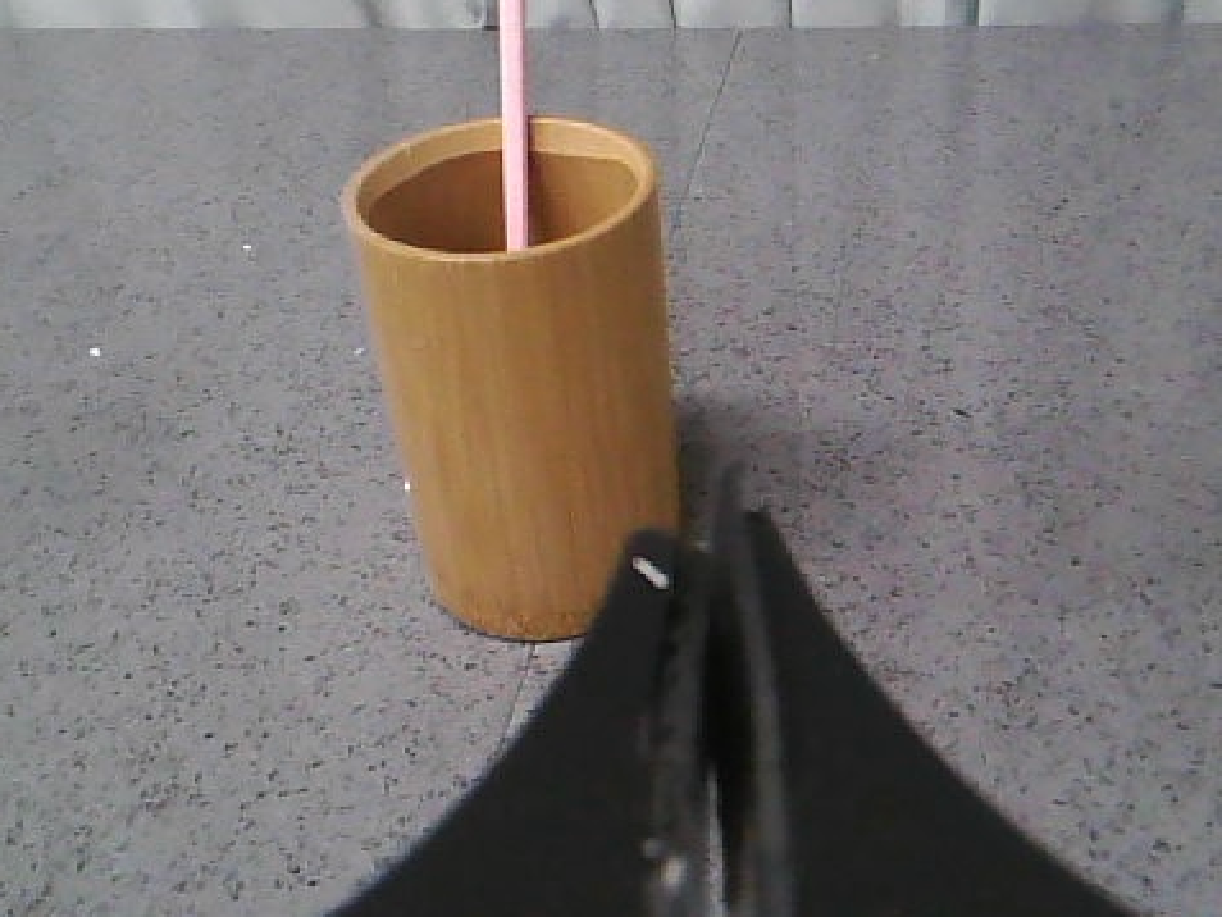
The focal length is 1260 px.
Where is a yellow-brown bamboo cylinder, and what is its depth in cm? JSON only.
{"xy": [523, 395], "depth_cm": 31.4}
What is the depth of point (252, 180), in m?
0.625
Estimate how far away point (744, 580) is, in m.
0.099
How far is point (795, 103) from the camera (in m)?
0.656
